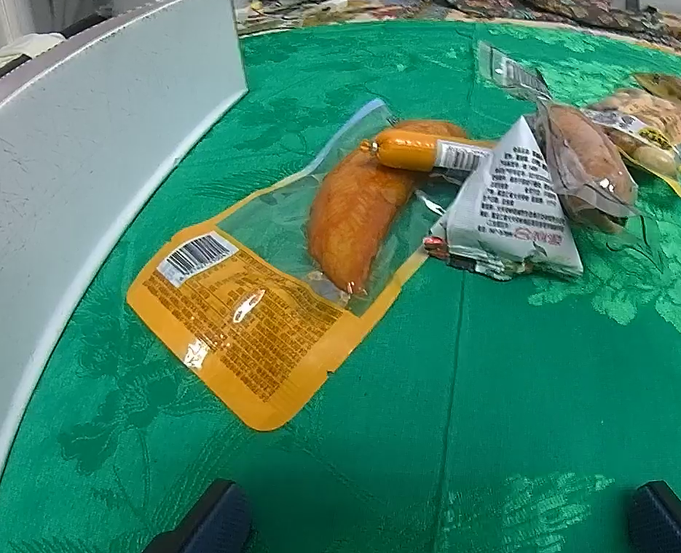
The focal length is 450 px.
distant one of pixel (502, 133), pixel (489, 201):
Pixel (502, 133).
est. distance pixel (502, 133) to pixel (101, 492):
24.9 cm.
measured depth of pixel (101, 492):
11.7 cm.
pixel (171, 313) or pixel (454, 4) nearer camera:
Pixel (171, 313).
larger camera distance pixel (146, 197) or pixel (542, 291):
Pixel (146, 197).
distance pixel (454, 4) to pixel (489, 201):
89.9 cm.
